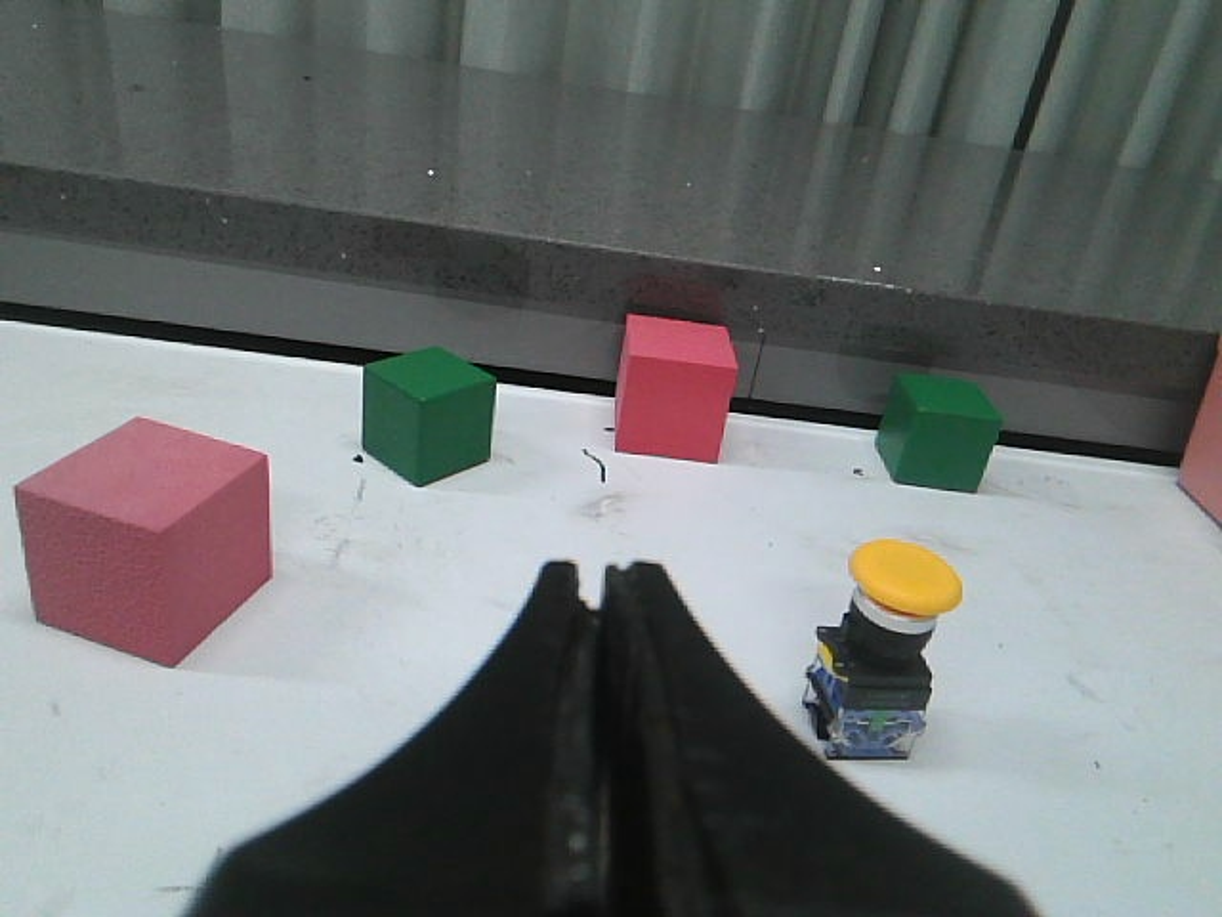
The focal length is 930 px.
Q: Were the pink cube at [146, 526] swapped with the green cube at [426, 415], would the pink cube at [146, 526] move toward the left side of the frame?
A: no
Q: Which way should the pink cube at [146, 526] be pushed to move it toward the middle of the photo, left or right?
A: right
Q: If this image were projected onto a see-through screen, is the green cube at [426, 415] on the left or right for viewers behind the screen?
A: right
